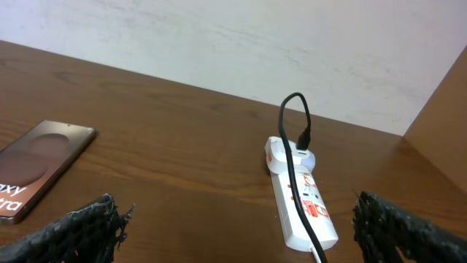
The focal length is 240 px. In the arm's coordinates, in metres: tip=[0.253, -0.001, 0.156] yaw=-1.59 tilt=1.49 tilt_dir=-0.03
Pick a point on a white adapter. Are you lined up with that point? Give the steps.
White adapter: pixel (295, 234)
Going straight down, the gripper lands: below the picture
Error right in the picture: about 0.107 m
Error up in the picture: about 0.112 m
Picture right, in the arm's axes = (cos(yaw), sin(yaw)) = (cos(-1.59), sin(-1.59)) = (-0.019, -1.000)
Picture up, in the arm's axes = (-sin(yaw), cos(yaw)) = (1.000, -0.019)
Move = error right * picture right + error up * picture up = 0.107 * (-0.019, -1.000) + 0.112 * (1.000, -0.019) = (0.110, -0.109) m
Goal = tip + move = (0.253, -0.001) + (0.110, -0.109) = (0.363, -0.110) m
Length of the move = sqrt(0.110^2 + (-0.109)^2) = 0.155 m
Lined up (within 0.02 m)? 0.155 >= 0.02, so no
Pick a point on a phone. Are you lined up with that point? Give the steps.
Phone: pixel (38, 157)
Going straight down, the gripper lands: below the picture
Error right in the picture: about -0.209 m
Error up in the picture: about 0.165 m
Picture right, in the arm's axes = (cos(yaw), sin(yaw)) = (cos(-1.59), sin(-1.59)) = (-0.019, -1.000)
Picture up, in the arm's axes = (-sin(yaw), cos(yaw)) = (1.000, -0.019)
Move = error right * picture right + error up * picture up = -0.209 * (-0.019, -1.000) + 0.165 * (1.000, -0.019) = (0.169, 0.206) m
Goal = tip + move = (0.253, -0.001) + (0.169, 0.206) = (0.422, 0.205) m
Length of the move = sqrt(0.169^2 + 0.206^2) = 0.266 m
Lined up (within 0.02 m)? 0.266 >= 0.02, so no
